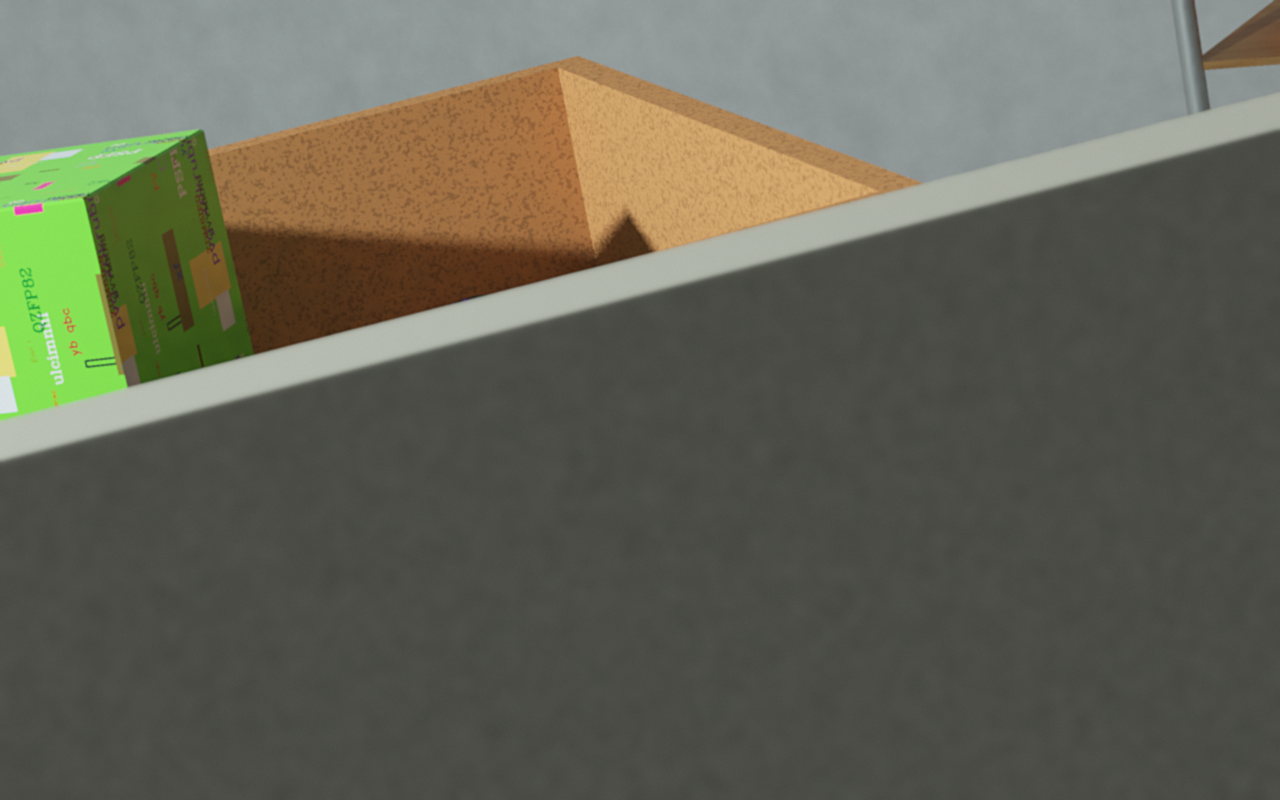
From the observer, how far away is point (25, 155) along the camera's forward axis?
1106 millimetres

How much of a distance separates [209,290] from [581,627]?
0.612m

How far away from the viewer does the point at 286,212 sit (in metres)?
1.207

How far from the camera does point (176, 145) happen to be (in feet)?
3.525

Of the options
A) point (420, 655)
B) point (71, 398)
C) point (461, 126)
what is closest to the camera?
point (420, 655)

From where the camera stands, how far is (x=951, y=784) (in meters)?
0.511

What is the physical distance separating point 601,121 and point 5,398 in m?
0.249

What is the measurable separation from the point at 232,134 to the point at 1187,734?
11.363 ft

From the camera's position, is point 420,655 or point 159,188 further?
point 159,188

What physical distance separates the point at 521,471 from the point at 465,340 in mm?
20

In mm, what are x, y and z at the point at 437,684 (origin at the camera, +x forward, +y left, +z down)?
(485, 27, 38)

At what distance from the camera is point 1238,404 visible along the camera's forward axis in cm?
51.0

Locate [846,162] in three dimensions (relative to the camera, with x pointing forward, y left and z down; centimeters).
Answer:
(101.3, -5.8, -6.6)

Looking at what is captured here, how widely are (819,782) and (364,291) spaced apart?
2.403 feet

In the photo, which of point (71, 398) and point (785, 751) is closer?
point (785, 751)

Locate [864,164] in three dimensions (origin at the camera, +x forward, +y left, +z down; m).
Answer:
(1.006, -0.062, -0.066)

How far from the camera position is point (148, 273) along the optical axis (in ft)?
3.438

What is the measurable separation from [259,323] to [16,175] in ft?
0.510

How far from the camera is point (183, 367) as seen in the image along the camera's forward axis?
106.4 centimetres

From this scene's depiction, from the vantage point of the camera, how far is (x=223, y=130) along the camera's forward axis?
3931 mm

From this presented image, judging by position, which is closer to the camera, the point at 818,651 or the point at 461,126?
the point at 818,651

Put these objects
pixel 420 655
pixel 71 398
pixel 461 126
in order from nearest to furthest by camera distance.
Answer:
pixel 420 655 → pixel 71 398 → pixel 461 126

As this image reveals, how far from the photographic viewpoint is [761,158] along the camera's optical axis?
105.6 centimetres
